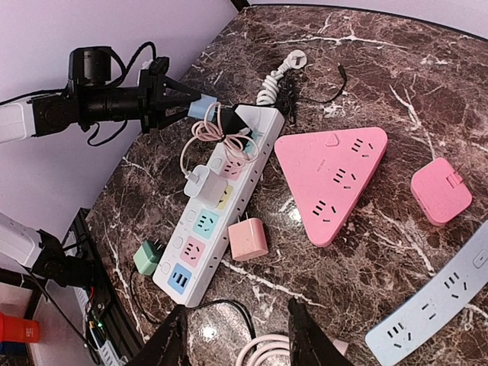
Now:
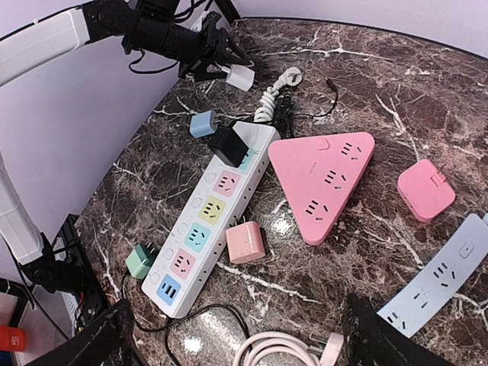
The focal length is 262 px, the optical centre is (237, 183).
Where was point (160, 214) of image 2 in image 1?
[168, 210]
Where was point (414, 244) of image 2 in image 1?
[426, 249]
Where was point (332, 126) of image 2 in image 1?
[343, 119]
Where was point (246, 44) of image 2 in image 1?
[255, 32]
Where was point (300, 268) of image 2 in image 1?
[306, 270]
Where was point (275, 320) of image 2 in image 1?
[279, 323]
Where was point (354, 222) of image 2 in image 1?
[364, 223]
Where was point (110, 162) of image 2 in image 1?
[120, 155]
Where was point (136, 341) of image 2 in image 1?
[144, 337]
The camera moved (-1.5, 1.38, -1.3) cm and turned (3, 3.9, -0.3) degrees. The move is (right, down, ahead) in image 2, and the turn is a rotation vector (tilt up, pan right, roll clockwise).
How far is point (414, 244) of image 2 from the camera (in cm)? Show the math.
Same point in image 1: (426, 249)
Lens distortion: too large to triangulate
Estimated depth ≈ 24.0 cm
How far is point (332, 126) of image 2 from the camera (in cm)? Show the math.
Same point in image 1: (343, 119)
Lens distortion: too large to triangulate
Estimated depth ≈ 35.4 cm
